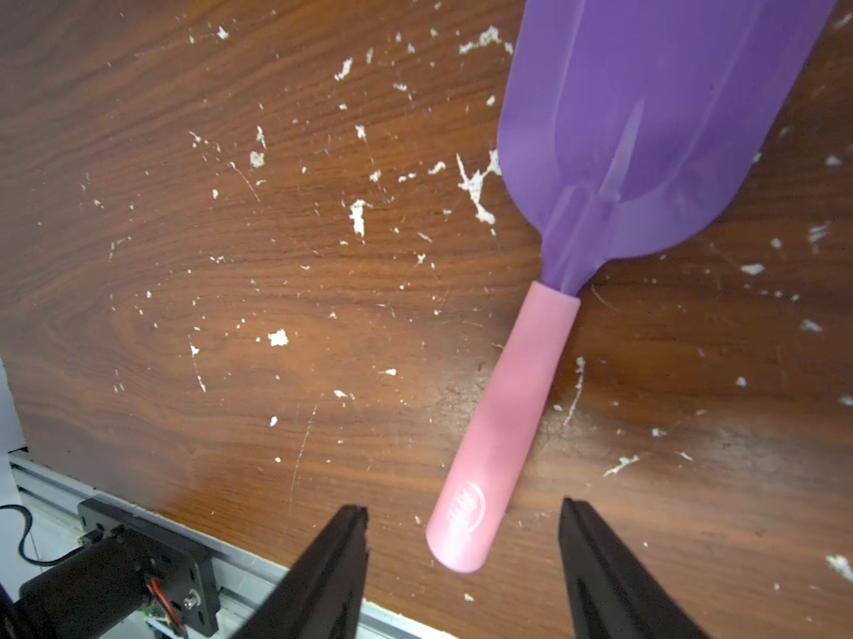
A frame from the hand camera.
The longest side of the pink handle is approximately 10.3 centimeters.
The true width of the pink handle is 2.2 centimeters.
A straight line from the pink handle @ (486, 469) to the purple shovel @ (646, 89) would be 12.3 centimeters long.
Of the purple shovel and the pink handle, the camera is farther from the pink handle.
